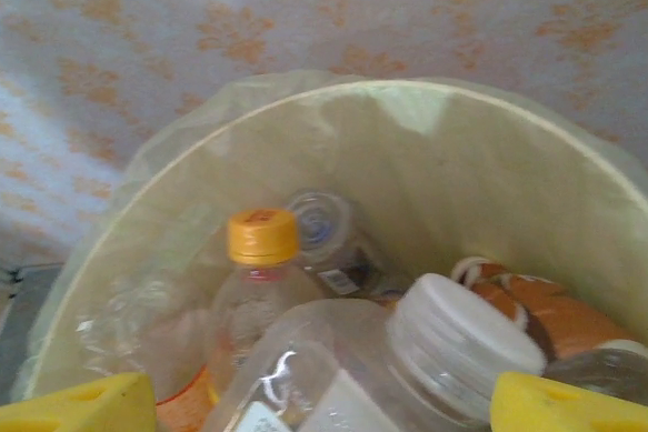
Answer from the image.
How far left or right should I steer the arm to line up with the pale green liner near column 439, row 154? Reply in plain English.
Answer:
59 millimeters right, roughly.
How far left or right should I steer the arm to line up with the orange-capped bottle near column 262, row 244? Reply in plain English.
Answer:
26 millimeters left, roughly.
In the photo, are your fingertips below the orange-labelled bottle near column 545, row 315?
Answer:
Yes.
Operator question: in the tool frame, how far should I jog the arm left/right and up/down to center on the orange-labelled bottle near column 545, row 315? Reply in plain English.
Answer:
Shift 84 millimeters right and 28 millimeters down.
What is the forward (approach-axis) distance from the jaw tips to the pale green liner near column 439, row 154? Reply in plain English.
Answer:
Something like 144 millimeters.
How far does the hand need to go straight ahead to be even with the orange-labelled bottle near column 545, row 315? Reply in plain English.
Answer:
63 millimeters more.
